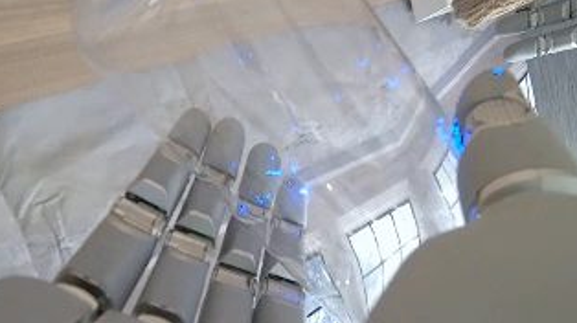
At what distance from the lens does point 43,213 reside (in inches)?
16.69

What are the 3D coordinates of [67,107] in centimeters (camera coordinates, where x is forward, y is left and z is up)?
(45.6, 24.7, 5.4)

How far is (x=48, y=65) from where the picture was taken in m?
0.356

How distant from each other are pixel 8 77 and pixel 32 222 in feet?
0.491

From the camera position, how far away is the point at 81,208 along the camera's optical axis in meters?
0.444

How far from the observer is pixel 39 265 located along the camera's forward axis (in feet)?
1.346

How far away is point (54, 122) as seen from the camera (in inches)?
17.57

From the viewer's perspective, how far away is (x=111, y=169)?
46.9cm

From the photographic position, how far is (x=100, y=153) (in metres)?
0.467

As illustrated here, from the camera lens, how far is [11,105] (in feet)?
1.356

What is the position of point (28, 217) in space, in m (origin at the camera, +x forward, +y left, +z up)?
(0.417, 0.279, -0.055)

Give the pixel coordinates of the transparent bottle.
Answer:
[215, 24]
